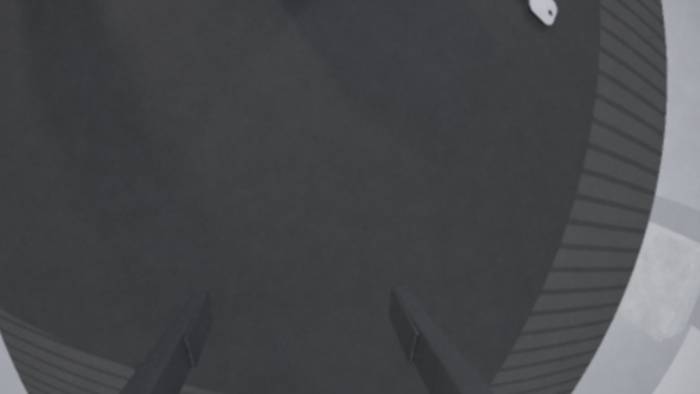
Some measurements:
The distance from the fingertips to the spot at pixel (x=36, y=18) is 222 mm.
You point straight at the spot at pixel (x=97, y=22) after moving 107 mm to the left and 133 mm up.
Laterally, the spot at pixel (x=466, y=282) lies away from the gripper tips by 96 mm to the right.
